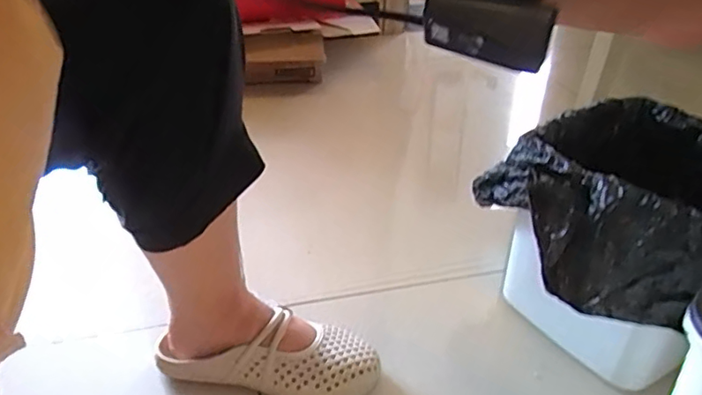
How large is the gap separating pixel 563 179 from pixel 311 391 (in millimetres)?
331

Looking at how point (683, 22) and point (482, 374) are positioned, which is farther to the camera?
point (482, 374)

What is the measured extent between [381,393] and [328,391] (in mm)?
71

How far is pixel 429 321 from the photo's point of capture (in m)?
0.71

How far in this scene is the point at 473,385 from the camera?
0.64 metres

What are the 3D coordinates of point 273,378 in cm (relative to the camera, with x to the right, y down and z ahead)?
(-8.2, 19.0, 58.1)

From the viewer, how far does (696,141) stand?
642 millimetres

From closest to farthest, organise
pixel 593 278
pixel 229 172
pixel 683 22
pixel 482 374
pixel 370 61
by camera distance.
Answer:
pixel 683 22, pixel 229 172, pixel 593 278, pixel 482 374, pixel 370 61

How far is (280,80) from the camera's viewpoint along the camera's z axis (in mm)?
1291

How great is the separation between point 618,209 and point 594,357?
0.22m

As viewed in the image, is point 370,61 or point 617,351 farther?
point 370,61

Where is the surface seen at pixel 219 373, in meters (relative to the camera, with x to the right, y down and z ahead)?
(-0.143, 0.189, 0.594)

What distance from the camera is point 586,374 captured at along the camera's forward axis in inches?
25.30

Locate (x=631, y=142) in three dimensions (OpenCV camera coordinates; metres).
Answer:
(0.339, -0.067, 0.691)

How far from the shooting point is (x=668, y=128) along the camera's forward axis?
0.66m

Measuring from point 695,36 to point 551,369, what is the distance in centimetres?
45.8

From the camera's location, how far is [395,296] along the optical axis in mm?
741

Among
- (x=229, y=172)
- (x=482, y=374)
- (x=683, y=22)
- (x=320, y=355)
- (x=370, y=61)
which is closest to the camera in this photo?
(x=683, y=22)

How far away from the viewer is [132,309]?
0.69 meters

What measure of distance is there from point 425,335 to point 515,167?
241 millimetres

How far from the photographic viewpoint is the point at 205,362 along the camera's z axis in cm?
59.3

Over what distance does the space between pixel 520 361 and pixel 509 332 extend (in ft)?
0.13

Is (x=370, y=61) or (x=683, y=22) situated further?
(x=370, y=61)
